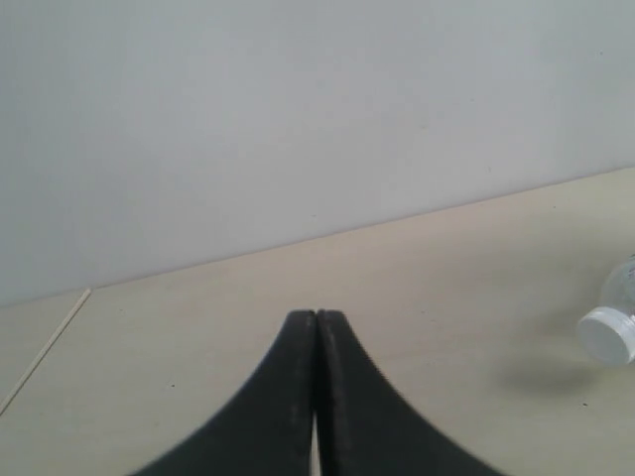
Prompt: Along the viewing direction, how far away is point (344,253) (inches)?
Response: It's roughly 25 inches from the lens.

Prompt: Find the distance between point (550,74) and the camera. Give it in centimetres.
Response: Depth: 61 centimetres.

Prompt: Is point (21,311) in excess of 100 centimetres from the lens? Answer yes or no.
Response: No.

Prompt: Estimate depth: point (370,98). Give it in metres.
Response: Somewhere near 0.61 metres.

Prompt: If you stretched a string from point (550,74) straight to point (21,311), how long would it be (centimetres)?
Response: That's roughly 78 centimetres.

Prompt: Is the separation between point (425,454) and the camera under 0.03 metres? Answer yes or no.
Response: No.

